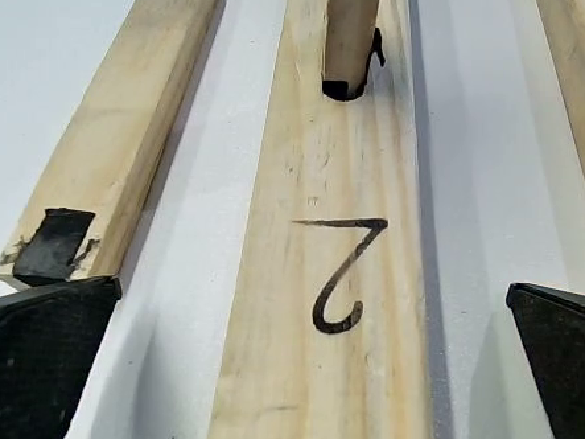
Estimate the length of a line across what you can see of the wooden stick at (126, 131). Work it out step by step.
True span ≈ 3.2 cm
Endpoints: (78, 107), (161, 149)
Apparent span = sqrt((161 - 78)^2 + (149 - 107)^2) = 93 px
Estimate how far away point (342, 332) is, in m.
0.085
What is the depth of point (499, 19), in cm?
16.6
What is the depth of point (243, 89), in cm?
15.4
